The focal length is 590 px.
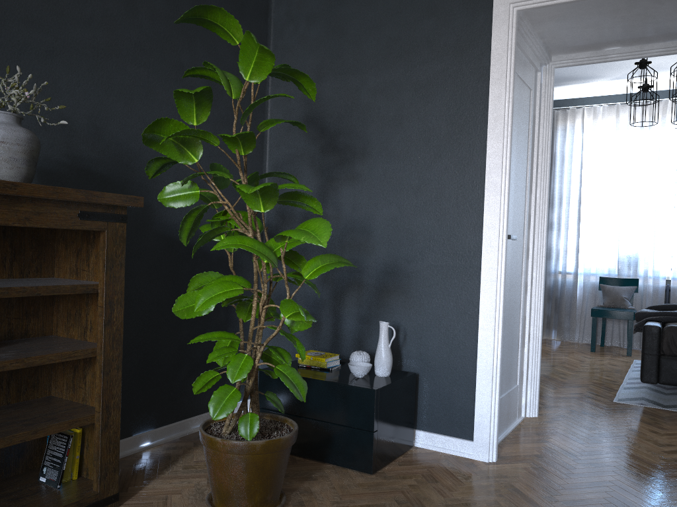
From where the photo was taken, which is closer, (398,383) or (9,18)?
(9,18)

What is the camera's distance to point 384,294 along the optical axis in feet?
10.3

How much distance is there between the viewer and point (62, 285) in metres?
2.00

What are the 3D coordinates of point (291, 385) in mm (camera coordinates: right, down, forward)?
(-168, 436, 2087)

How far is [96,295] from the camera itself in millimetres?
2212

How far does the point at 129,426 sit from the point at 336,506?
110 cm

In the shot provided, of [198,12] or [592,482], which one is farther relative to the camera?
[592,482]

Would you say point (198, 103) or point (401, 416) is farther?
point (401, 416)

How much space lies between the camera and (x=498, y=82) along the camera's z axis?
280cm

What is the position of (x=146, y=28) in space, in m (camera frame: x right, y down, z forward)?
(-0.90, -1.10, 2.73)

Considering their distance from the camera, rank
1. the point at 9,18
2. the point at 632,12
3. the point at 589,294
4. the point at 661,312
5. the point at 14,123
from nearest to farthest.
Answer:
the point at 14,123 < the point at 9,18 < the point at 632,12 < the point at 661,312 < the point at 589,294

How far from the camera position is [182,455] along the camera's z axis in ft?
9.08

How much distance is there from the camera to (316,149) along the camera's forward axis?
337 centimetres

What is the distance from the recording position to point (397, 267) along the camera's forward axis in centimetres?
311

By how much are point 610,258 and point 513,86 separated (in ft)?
15.1

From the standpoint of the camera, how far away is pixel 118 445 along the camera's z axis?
219 cm

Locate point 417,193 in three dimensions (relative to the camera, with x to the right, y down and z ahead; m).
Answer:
(0.41, -0.36, 3.05)

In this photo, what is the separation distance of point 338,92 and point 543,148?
133cm

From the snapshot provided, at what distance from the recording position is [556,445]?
3.13 metres

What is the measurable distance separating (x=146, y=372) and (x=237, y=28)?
1634 millimetres

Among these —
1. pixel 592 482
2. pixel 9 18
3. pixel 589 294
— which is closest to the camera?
pixel 9 18

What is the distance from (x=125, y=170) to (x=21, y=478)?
1336 mm

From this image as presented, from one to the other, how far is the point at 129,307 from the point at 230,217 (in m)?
0.79
